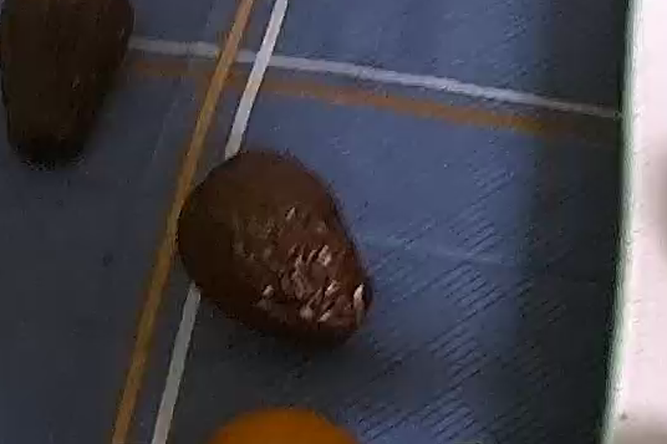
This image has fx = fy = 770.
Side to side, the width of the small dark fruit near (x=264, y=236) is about 3.2cm.
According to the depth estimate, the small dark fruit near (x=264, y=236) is 15.1cm from the camera.
